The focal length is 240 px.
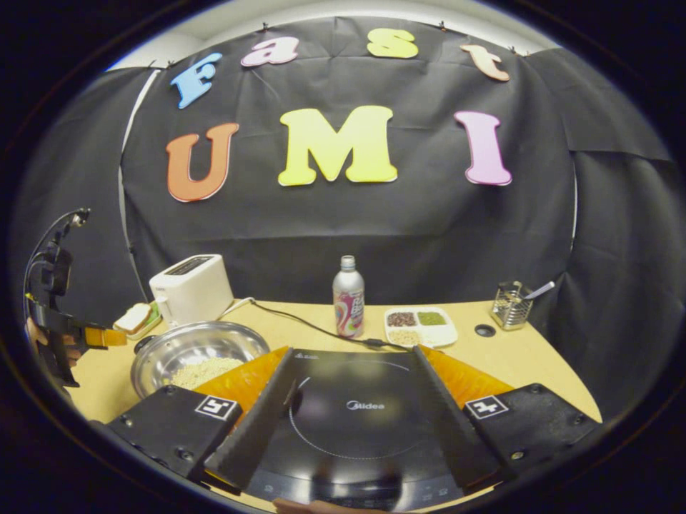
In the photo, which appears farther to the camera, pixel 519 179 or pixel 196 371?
pixel 519 179

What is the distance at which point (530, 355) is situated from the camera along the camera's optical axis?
321mm

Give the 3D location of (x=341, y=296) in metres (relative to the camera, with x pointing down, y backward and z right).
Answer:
(0.090, -0.455, -0.002)

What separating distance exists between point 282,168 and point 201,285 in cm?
45.8

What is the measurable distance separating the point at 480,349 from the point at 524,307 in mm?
165

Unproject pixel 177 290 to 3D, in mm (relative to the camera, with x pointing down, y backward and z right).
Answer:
(82, -420, -376)

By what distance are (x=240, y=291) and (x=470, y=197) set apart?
0.868 metres

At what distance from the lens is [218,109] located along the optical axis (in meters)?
0.594

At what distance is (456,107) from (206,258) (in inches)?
38.28

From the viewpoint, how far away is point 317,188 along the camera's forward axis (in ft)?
2.232

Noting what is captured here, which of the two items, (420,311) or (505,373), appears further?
(420,311)

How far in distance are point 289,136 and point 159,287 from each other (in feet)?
2.045

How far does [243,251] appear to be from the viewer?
0.740 metres

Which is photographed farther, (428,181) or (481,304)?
(428,181)

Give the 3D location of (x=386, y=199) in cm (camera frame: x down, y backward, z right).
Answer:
(-19.7, -66.9, 12.9)

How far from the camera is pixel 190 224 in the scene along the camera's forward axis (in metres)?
0.715

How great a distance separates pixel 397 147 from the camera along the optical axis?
2.050 ft

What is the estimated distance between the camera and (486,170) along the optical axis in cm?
58.7

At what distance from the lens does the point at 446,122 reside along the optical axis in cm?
57.7

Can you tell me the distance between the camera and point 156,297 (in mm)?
411

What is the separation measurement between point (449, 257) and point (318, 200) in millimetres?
459
